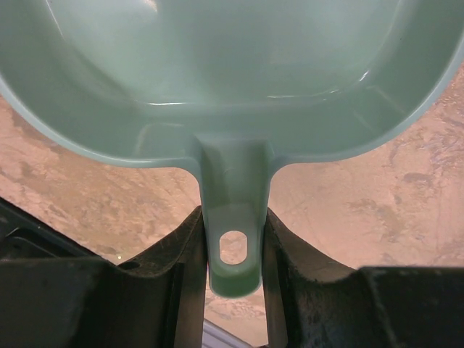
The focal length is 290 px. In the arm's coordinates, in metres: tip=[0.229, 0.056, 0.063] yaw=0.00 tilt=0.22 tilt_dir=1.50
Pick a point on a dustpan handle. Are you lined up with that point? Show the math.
Dustpan handle: at (235, 177)
Spot straight below the gripper: (234, 153)
Offset right in the image ≈ 0.000 m
Offset up in the image ≈ 0.036 m, after correcting for the viewing angle (in raw pixels, the point is below the landing spot)
Image right, in the arm's axes = (cos(yaw), sin(yaw)) = (cos(0.00), sin(0.00)) = (1.000, 0.000)
Image up, in the arm's axes = (-sin(yaw), cos(yaw)) = (0.000, 1.000)
Move = offset right × image right + offset up × image up = 0.000 × (1.000, 0.000) + 0.036 × (0.000, 1.000) = (0.000, 0.036) m
Goal = tip + move = (0.229, 0.056) + (0.000, 0.036) = (0.229, 0.092) m
Distance to move = √(0.000² + 0.036²) = 0.036 m
Lined up (within 0.02 m)? 0.036 ≥ 0.02, so no
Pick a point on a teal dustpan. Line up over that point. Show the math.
Teal dustpan: at (228, 90)
Spot straight below the gripper: (234, 153)
Offset right in the image ≈ -0.003 m
Offset up in the image ≈ 0.060 m
Image right, in the arm's axes = (cos(yaw), sin(yaw)) = (cos(0.00), sin(0.00)) = (1.000, 0.000)
Image up, in the arm's axes = (-sin(yaw), cos(yaw)) = (0.000, 1.000)
Move = offset right × image right + offset up × image up = -0.003 × (1.000, 0.000) + 0.060 × (0.000, 1.000) = (-0.003, 0.060) m
Goal = tip + move = (0.229, 0.056) + (-0.003, 0.060) = (0.226, 0.116) m
Distance to move = √((-0.003)² + 0.060²) = 0.060 m
Lined up already (within 0.02 m)? 0.060 ≥ 0.02, so no
